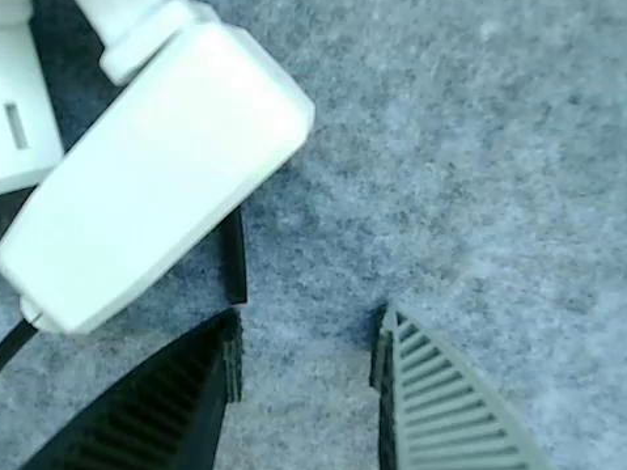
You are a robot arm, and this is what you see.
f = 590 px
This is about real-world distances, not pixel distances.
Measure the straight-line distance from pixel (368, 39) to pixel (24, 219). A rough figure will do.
About 6 cm
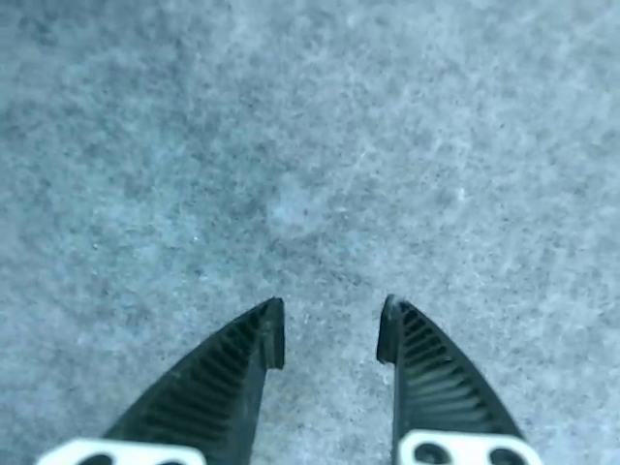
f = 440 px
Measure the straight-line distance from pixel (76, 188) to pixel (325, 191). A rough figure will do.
About 7 cm
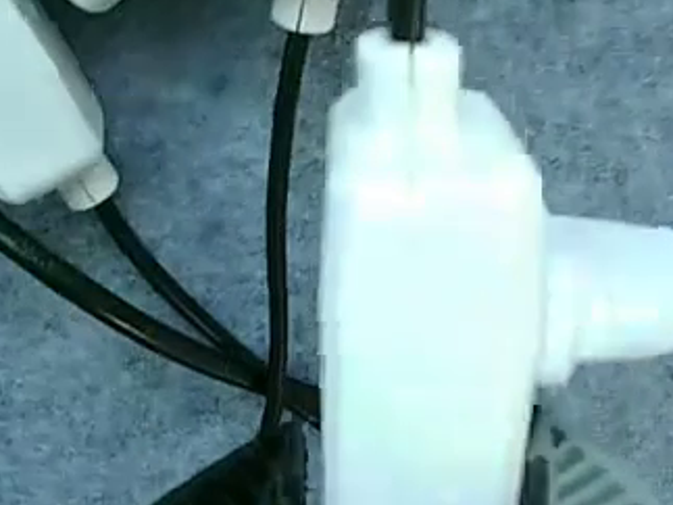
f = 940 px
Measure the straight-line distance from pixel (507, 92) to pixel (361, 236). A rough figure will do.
About 8 cm
